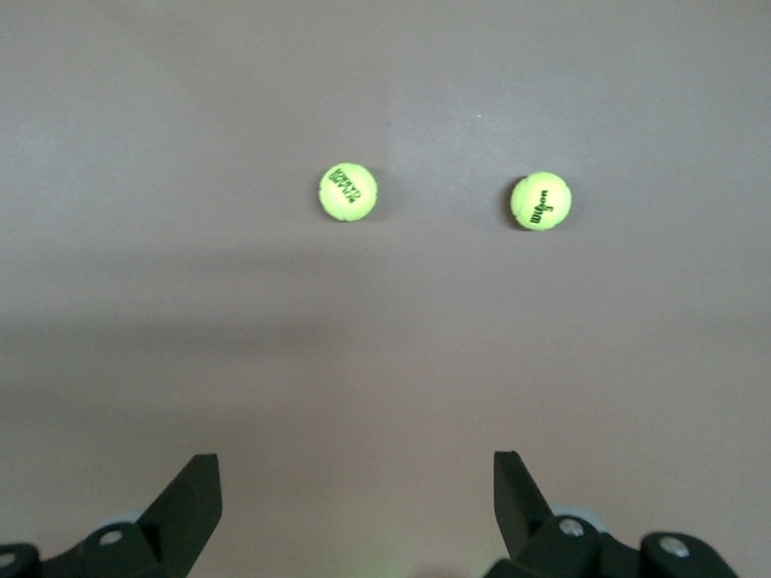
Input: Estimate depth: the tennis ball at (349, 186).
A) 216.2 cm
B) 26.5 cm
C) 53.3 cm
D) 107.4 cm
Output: C
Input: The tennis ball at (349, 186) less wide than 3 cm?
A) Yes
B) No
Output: B
